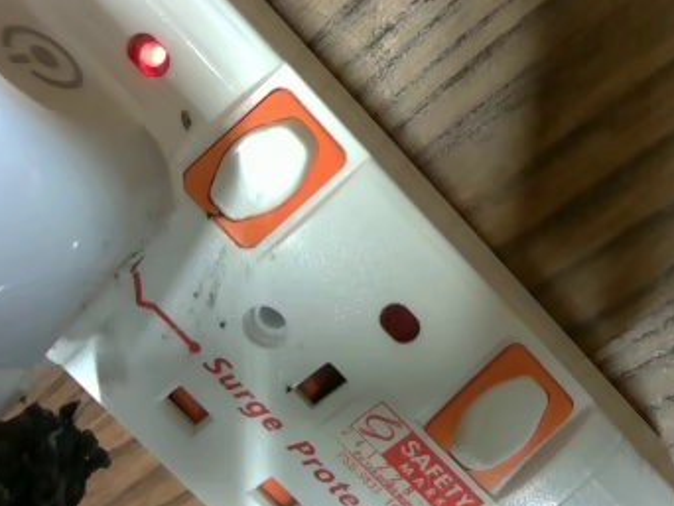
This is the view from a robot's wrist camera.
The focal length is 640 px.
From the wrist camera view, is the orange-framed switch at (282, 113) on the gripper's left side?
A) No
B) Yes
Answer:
B)
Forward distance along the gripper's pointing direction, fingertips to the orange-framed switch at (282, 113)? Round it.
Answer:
0.02 meters
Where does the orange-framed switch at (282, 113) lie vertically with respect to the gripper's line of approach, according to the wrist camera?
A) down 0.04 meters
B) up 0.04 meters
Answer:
B)
